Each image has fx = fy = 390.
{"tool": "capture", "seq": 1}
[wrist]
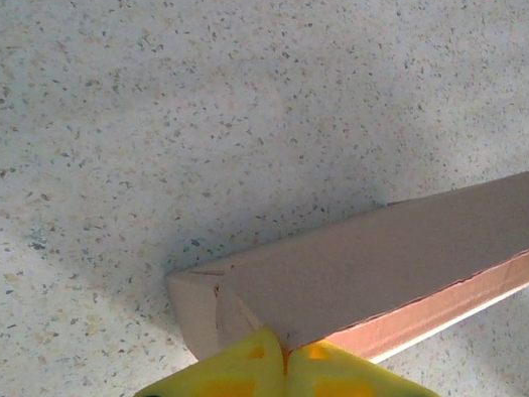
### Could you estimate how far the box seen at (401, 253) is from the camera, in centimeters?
12 cm

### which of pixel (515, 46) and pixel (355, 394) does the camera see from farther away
pixel (515, 46)

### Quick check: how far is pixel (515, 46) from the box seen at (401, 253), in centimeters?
32 cm

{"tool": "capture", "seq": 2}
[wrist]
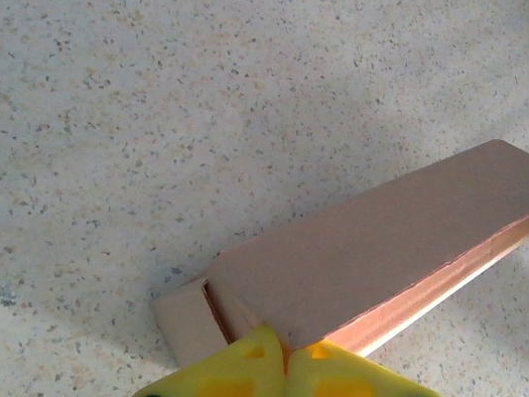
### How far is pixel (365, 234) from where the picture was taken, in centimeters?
12 cm

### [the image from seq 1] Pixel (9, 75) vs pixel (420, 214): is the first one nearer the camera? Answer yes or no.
no

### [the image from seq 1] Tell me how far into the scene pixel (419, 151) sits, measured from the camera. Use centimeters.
28 cm

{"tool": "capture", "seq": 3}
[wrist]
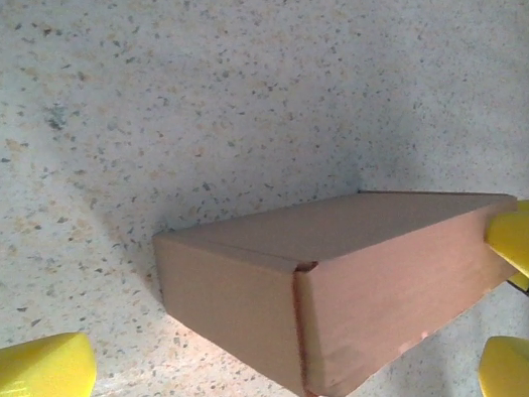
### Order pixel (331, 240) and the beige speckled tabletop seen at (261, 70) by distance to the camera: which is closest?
pixel (331, 240)

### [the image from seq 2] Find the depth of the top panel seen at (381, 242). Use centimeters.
12 cm

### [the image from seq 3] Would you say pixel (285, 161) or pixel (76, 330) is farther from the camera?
pixel (285, 161)

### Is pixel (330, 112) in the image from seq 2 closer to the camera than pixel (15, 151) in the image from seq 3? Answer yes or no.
no

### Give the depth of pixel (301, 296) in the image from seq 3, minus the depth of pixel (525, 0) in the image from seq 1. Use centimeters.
-24 cm

